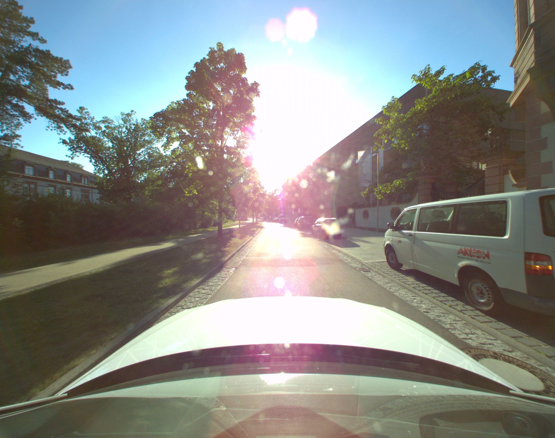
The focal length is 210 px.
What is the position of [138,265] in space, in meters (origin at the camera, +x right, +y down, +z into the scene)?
(-4.27, 1.40, 6.20)

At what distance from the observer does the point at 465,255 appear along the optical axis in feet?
12.0

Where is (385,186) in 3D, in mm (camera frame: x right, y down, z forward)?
(7685, -2252, 15287)

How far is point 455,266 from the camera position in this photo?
3884mm

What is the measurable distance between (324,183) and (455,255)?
1682 inches

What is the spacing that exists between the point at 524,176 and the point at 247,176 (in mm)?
12218

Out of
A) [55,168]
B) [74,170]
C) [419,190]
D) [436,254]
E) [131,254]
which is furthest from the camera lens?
[74,170]

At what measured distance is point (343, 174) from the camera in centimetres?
3728

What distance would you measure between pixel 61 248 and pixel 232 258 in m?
6.83

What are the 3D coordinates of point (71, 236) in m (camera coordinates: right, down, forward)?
(-8.93, 0.80, 8.86)

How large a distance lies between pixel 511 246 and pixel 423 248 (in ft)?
6.19

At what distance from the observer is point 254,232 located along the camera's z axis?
20.2 m

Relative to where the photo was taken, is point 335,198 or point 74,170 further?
point 74,170

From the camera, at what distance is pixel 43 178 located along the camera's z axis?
43909 millimetres

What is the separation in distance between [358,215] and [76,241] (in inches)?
908

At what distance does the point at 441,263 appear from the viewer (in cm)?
426

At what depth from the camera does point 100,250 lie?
8.25 meters

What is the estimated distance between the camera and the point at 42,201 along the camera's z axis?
778cm

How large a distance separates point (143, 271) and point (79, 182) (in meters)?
66.4

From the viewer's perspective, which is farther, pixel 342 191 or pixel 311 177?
pixel 311 177

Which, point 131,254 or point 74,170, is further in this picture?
point 74,170

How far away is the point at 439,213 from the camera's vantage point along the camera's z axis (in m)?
5.00

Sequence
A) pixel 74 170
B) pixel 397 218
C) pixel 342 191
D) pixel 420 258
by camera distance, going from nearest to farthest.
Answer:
pixel 420 258 → pixel 397 218 → pixel 342 191 → pixel 74 170
